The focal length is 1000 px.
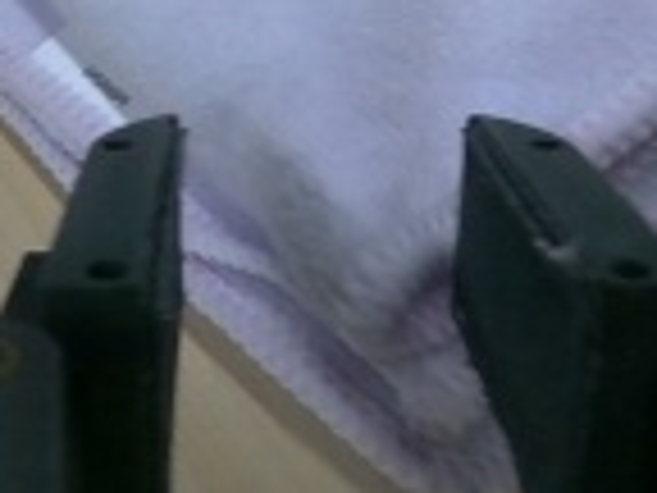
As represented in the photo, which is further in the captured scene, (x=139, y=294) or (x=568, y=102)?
(x=568, y=102)

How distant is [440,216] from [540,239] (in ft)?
0.140

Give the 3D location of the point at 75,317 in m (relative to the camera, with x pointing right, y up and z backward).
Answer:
(-0.019, -0.005, -0.073)

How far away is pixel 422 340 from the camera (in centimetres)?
12.6

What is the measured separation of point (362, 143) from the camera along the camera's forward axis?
0.135 metres

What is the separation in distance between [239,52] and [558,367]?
9.5 centimetres

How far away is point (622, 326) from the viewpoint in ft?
0.243

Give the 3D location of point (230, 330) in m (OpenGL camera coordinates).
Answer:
(-0.014, -0.012, -0.143)

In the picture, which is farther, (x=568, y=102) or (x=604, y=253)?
(x=568, y=102)

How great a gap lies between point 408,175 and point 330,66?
2.9 centimetres

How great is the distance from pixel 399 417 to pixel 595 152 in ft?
0.141

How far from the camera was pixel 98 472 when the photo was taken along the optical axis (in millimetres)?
78

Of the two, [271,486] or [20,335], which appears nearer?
[20,335]

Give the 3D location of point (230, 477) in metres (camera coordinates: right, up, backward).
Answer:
(-0.014, -0.031, -0.140)

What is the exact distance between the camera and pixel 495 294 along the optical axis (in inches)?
3.65

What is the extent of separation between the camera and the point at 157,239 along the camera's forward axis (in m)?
0.080

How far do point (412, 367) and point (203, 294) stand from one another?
0.033 m

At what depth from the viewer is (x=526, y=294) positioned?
0.279 ft

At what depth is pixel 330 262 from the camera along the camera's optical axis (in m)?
0.133

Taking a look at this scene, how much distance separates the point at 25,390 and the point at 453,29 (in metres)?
0.103

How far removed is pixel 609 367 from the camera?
7.5cm
